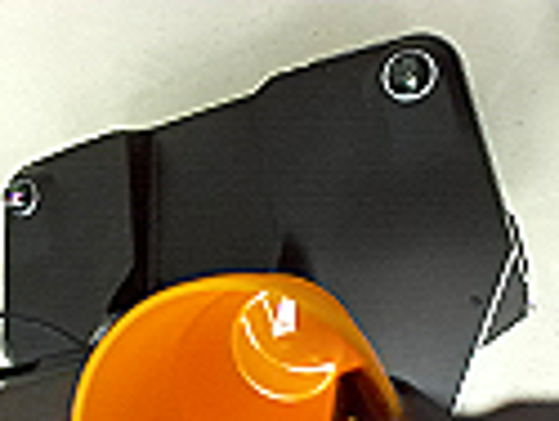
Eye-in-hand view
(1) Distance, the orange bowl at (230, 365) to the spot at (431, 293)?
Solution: Approx. 27.0 centimetres
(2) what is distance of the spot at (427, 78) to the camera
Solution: Approx. 40.6 centimetres
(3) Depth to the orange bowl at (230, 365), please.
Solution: Approx. 16.7 centimetres
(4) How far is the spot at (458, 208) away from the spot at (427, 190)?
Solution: Approx. 3.5 centimetres
